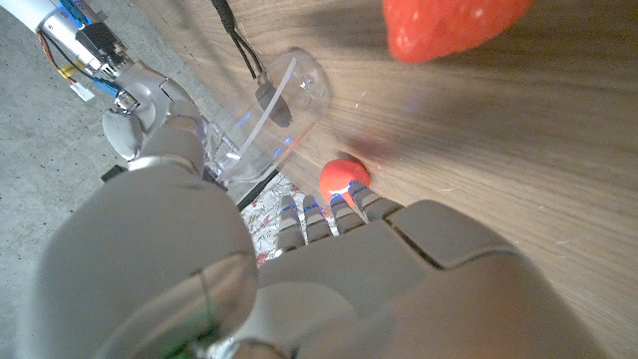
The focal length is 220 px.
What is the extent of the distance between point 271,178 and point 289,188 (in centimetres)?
14.7

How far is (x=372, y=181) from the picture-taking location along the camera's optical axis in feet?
0.919

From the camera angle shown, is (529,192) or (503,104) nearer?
(503,104)

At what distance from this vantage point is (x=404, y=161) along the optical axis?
196mm

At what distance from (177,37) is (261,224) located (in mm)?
604

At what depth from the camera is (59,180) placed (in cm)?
70.2

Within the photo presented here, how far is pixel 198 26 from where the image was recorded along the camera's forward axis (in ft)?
1.182

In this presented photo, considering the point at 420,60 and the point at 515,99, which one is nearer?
the point at 420,60

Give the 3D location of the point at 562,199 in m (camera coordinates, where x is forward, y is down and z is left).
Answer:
(0.114, 0.007, -0.126)

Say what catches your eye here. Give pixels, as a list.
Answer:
- bottle (274, 105)

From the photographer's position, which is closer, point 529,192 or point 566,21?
point 566,21

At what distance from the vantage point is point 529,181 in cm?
12.0

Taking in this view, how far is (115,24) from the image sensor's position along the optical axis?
653 mm

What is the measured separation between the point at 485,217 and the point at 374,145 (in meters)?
0.103

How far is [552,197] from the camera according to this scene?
4.61 inches

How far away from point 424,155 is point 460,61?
76mm

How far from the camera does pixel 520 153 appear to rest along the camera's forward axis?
11.3 centimetres

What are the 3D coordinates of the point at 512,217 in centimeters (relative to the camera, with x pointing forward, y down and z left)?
(14.8, 2.0, -13.1)
